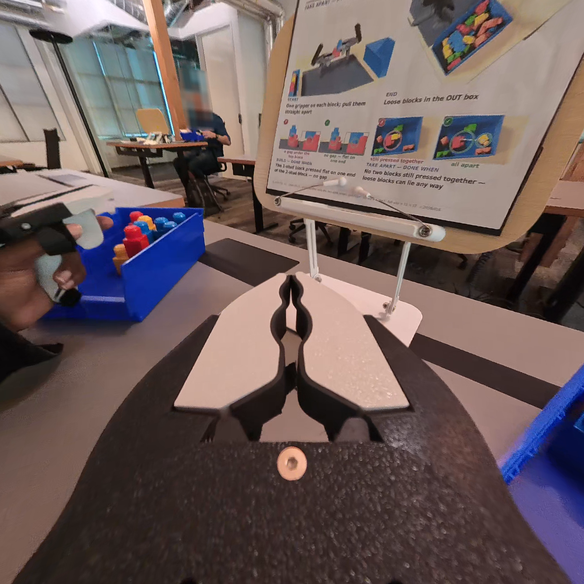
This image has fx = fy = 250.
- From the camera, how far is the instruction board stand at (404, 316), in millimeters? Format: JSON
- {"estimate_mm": 385}
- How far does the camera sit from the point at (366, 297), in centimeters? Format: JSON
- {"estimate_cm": 42.5}
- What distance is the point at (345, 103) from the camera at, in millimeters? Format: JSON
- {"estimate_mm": 280}
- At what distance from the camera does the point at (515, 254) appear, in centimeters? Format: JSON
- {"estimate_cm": 215.8}
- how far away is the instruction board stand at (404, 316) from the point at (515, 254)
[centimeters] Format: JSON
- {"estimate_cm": 254.5}
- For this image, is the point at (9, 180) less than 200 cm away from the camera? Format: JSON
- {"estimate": true}
